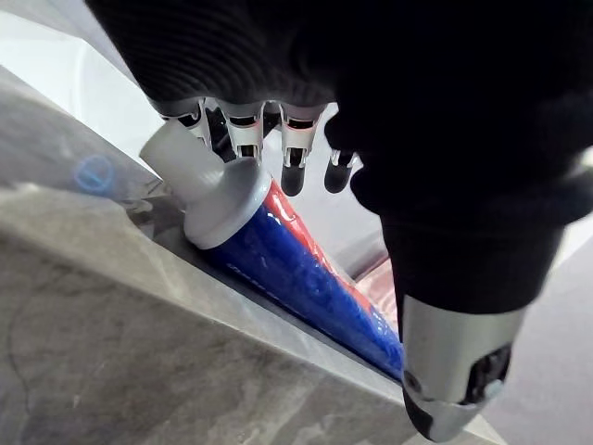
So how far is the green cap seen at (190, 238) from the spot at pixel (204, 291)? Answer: green cap not visible
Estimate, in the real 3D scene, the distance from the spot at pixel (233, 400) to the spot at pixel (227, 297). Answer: approx. 3.6 centimeters
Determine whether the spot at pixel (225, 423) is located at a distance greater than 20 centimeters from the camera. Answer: no
